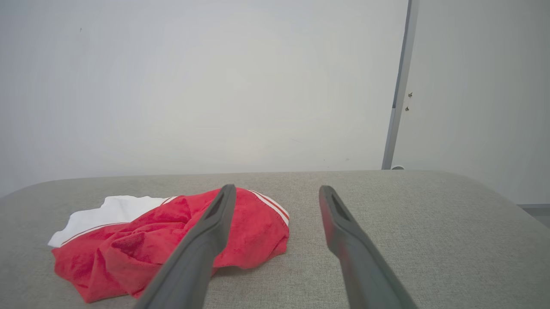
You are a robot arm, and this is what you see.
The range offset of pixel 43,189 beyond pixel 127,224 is 6.8 inches.
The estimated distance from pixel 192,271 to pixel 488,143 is 33.4 inches.
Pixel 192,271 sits 2.6 inches from the camera.
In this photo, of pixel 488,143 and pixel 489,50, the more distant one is pixel 488,143.
